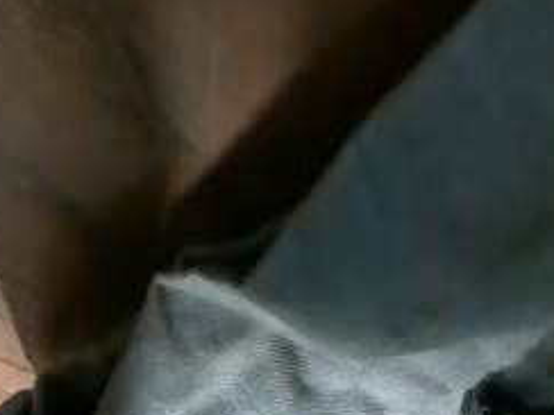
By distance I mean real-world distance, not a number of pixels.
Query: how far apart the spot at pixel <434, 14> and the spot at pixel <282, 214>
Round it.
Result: 3 cm
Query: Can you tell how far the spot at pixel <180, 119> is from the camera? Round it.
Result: 7 cm
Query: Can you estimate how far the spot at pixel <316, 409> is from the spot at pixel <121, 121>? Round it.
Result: 5 cm
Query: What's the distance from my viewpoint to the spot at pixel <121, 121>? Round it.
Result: 7 cm
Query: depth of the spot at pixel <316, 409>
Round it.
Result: 10 cm
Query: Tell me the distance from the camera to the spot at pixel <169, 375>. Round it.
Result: 9 cm
